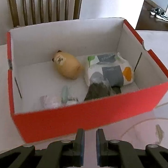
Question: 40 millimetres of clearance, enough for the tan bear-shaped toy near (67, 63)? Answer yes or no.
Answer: no

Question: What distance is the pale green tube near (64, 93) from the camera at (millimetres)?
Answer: 340 millimetres

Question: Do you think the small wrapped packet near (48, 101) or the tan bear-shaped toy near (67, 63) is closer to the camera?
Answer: the small wrapped packet

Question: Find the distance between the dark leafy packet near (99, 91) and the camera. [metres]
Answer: 0.346 metres

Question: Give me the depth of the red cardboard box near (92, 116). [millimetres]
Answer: 283 millimetres

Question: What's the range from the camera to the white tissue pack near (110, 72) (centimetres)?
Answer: 37.6 centimetres

